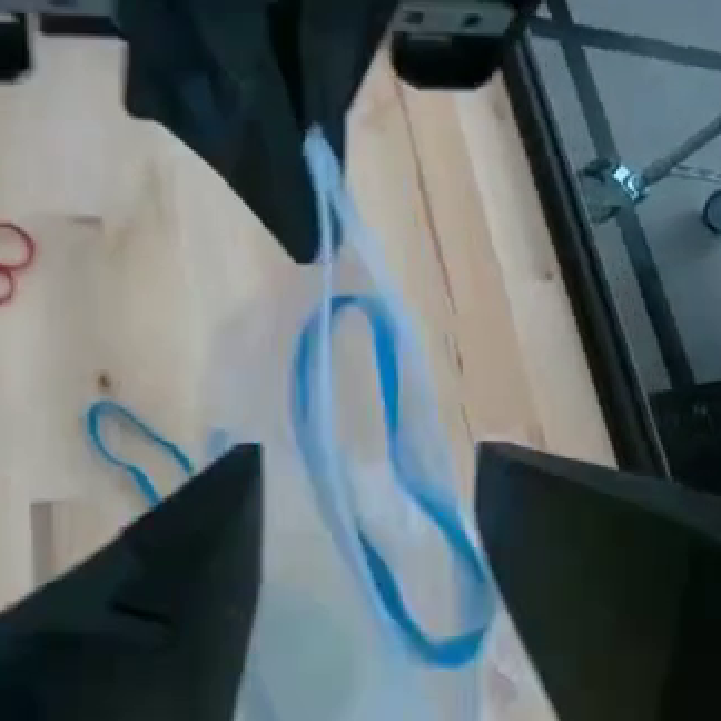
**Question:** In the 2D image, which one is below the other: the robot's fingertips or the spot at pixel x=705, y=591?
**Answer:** the spot at pixel x=705, y=591

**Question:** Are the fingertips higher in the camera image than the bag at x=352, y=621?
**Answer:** yes

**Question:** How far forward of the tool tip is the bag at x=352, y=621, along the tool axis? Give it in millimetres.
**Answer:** 204

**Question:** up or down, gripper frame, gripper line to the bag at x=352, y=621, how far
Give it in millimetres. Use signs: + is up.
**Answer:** -209

